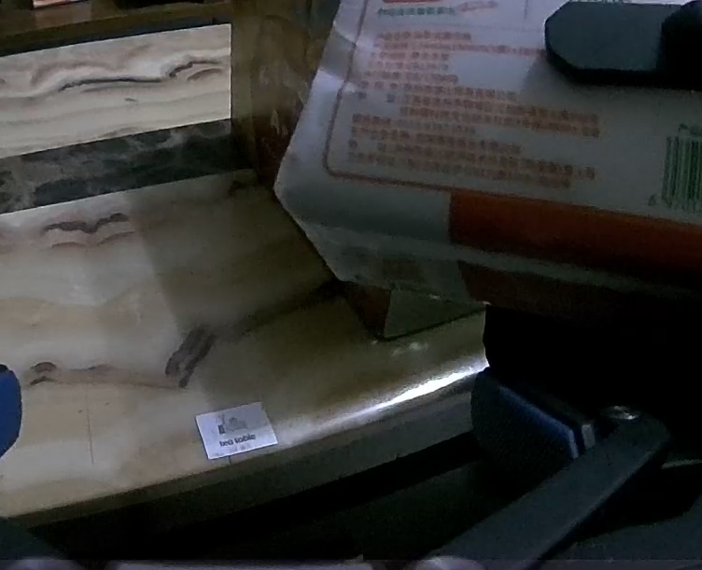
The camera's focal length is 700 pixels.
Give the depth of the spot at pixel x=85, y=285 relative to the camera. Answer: Judging by eye, the spot at pixel x=85, y=285 is 51.8 cm from the camera.
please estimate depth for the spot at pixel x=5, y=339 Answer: From the viewpoint of this photo, the spot at pixel x=5, y=339 is 46.4 cm away.
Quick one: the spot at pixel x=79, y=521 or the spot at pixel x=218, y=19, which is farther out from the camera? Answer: Of the spot at pixel x=218, y=19 and the spot at pixel x=79, y=521, the one sitting further away is the spot at pixel x=218, y=19.
